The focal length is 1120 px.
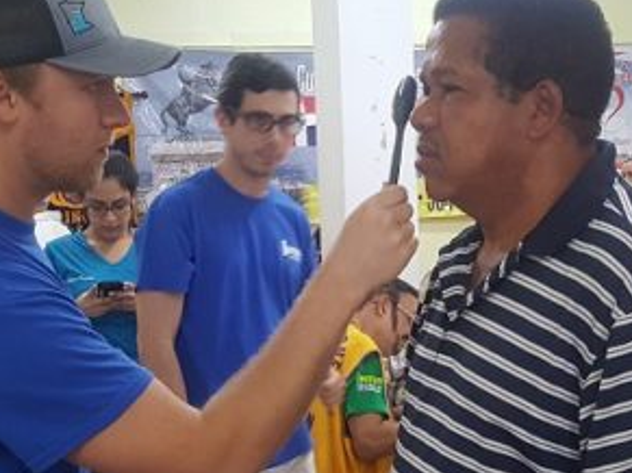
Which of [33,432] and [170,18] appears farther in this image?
[170,18]

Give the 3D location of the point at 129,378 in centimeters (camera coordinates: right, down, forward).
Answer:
(-17, 13, 103)

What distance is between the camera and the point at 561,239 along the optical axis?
42.4 inches

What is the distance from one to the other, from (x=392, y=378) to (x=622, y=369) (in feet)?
6.64

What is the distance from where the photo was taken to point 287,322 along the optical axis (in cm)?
110

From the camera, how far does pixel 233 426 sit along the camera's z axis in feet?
3.44

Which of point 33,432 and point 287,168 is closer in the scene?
point 33,432

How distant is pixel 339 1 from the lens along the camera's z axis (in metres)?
3.98

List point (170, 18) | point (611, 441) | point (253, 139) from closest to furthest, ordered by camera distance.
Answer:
point (611, 441), point (253, 139), point (170, 18)

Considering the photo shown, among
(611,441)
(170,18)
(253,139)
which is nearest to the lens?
(611,441)

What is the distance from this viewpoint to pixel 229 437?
41.1 inches

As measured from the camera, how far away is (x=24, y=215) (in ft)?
3.77

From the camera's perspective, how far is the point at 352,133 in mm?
3992

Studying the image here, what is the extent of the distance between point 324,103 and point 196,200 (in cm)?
173

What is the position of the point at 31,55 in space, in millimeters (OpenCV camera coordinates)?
(-275, -174, 1101)

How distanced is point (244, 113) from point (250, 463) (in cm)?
149

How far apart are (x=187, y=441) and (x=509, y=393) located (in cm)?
31

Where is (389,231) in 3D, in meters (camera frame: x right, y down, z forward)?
(0.07, 0.00, 1.14)

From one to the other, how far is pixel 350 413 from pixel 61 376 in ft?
5.89

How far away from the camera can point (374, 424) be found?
107 inches

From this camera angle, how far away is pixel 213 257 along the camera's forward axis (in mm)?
2467

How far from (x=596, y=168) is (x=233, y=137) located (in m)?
1.47

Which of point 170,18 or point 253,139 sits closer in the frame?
point 253,139
